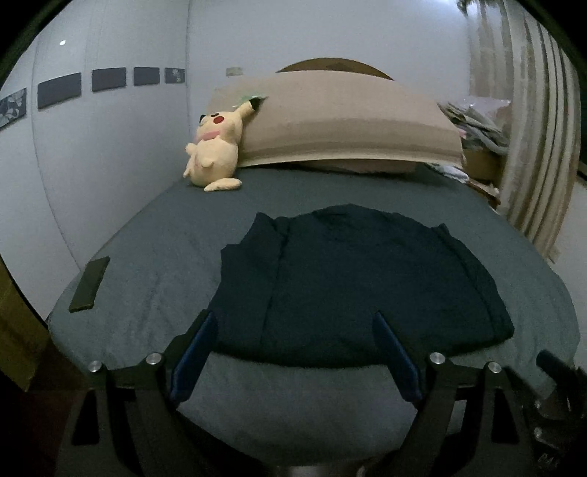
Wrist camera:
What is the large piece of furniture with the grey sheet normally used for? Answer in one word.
Sleeping
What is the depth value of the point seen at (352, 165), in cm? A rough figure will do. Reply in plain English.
The depth is 81cm.
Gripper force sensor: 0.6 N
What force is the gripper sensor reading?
The gripper force sensor reads 0.6 N.
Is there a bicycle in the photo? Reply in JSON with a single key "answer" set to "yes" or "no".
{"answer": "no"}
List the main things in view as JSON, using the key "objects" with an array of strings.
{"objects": ["bed", "plush toy", "black garment", "dark rectangular object", "beige headboard", "curtain", "white wardrobe", "robot gripper"]}
